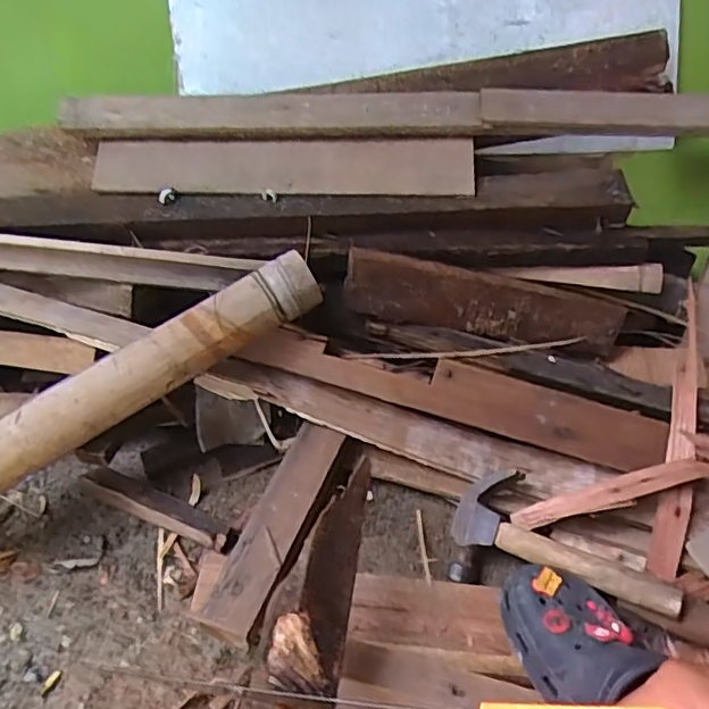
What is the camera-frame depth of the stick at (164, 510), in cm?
70.6
